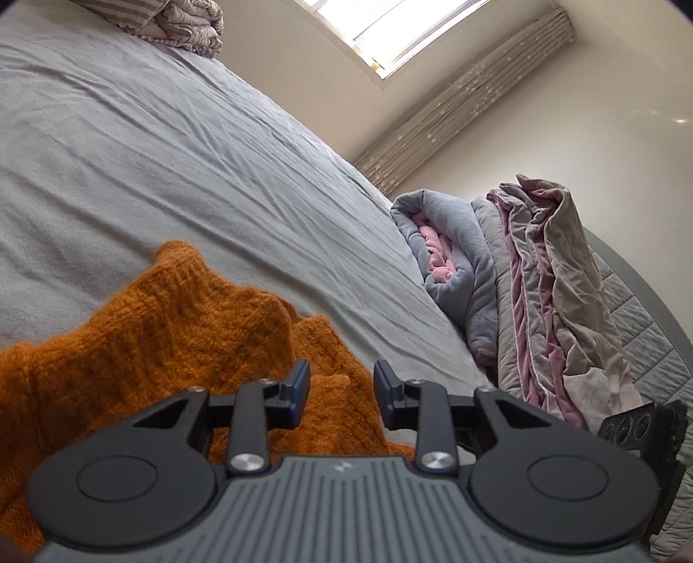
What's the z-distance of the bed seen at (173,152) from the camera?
About 26.5 centimeters.
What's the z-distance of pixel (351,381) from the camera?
About 19.9 centimeters.
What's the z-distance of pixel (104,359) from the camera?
About 8.6 centimeters.
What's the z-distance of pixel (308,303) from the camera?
About 28.1 centimeters.
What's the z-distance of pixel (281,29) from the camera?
About 139.4 centimeters.
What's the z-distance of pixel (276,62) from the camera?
About 153.5 centimeters.
